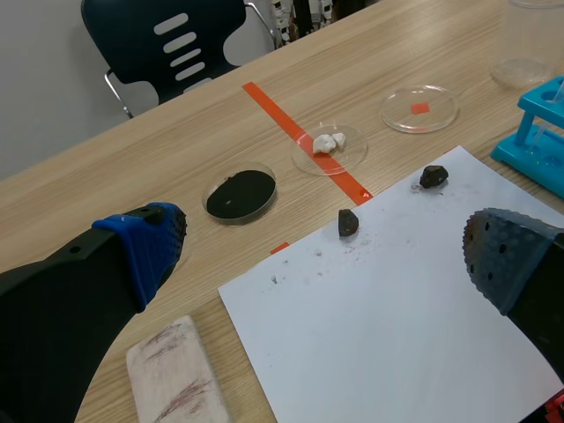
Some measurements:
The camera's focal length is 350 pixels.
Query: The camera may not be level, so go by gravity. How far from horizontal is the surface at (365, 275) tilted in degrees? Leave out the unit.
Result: 0
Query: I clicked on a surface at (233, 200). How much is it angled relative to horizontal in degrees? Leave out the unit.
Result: 3
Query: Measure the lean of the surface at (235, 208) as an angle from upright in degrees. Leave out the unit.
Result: 87
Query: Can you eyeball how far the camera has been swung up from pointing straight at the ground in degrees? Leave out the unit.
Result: 41
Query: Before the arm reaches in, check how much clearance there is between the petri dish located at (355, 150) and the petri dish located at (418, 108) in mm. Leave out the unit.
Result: 35
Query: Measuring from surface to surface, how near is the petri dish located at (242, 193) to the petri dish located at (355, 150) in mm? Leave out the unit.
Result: 29
